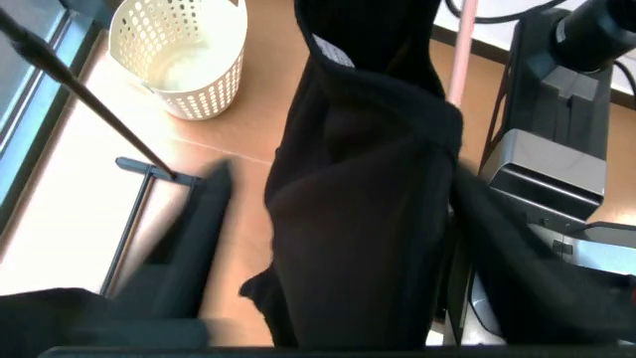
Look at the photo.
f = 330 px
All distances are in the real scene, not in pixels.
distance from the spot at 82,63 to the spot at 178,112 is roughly 45.2 cm
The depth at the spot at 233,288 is 113.4 cm.
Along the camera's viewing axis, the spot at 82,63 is 120.4 cm out.
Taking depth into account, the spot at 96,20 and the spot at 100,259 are 87.9 cm apart.
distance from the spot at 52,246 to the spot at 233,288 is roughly 61.9 cm
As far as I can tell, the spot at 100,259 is 108.5 cm from the camera.
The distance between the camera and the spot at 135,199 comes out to 114.0 cm.
